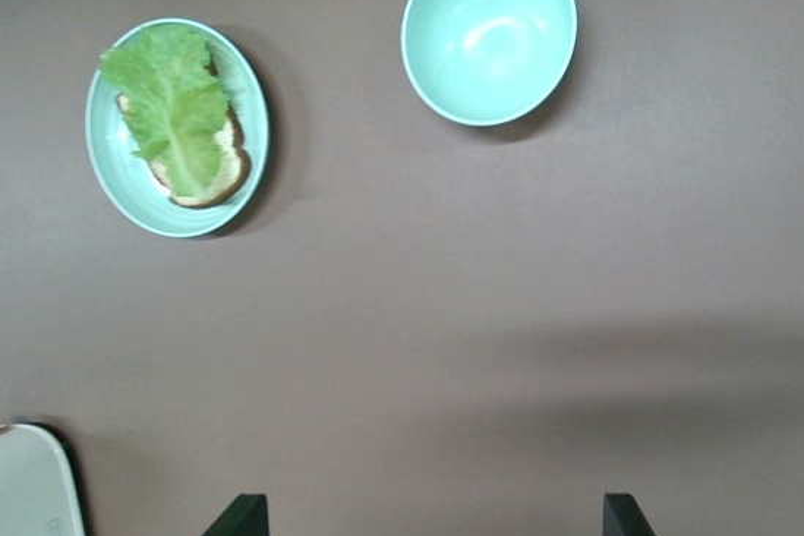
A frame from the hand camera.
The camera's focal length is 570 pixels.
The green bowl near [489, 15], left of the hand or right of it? right
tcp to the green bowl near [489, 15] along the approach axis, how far 31.3 cm
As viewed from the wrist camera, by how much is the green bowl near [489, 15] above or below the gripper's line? 25.8 cm up
